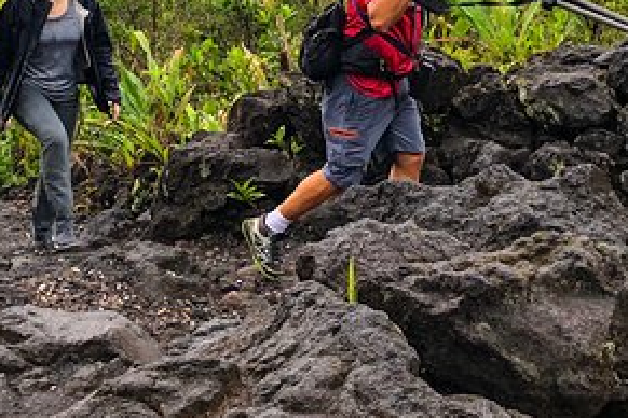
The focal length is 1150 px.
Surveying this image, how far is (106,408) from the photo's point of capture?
363 cm

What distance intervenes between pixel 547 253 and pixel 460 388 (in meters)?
0.64

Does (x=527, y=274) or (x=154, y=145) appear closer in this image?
(x=527, y=274)

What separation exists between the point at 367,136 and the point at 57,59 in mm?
2431

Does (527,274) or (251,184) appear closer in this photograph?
(527,274)

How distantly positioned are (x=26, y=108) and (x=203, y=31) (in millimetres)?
11382

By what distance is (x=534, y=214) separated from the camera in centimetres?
491

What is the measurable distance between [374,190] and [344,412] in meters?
2.67

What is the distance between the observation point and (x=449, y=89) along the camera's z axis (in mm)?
7675

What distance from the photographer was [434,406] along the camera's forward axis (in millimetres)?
3551

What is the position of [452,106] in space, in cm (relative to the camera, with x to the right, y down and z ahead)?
(92, -69, 772)

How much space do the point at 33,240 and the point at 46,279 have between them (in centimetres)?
130

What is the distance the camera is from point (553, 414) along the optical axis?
158 inches

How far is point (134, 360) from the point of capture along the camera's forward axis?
16.9ft

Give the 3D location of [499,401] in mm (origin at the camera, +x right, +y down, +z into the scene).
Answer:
(631, 657, 4000)

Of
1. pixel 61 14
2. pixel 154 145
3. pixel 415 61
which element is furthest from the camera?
pixel 154 145

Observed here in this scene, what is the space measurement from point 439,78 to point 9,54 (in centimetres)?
284

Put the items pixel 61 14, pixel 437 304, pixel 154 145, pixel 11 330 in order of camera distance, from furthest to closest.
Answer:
pixel 154 145, pixel 61 14, pixel 11 330, pixel 437 304

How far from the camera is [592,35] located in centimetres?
1040

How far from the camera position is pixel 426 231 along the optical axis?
483 cm

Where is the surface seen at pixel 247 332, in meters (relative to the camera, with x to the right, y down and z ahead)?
(-0.24, 0.44, 4.15)

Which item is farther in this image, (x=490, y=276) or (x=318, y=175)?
(x=318, y=175)

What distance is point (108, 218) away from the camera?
8536mm
